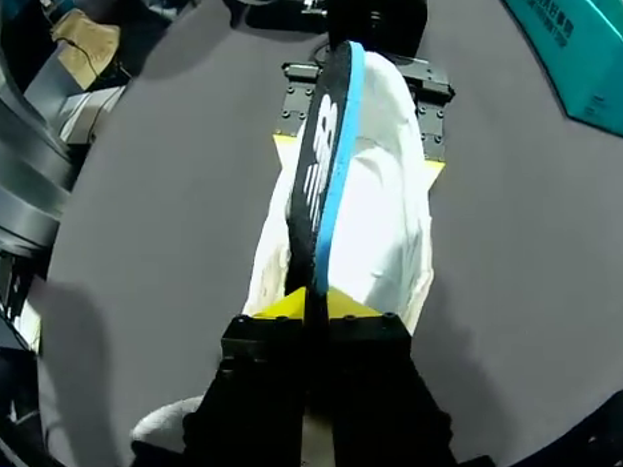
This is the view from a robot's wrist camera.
Q1. Find the depth of the point at (192,64). Give it in millimetres. Answer in JSON.
A1. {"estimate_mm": 301}

Q2. For the log: distance between the point at (156,158) and the point at (317,11)? Give it in millimetres. Answer in JSON.
A2. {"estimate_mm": 220}

Q3. How far is the point at (418,169) located from the point at (415,365)? Give it in millimetres. Answer in JSON.
A3. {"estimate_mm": 142}

Q4. Range to the point at (172,12)? Give it in millimetres. Answer in JSON.
A4. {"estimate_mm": 929}

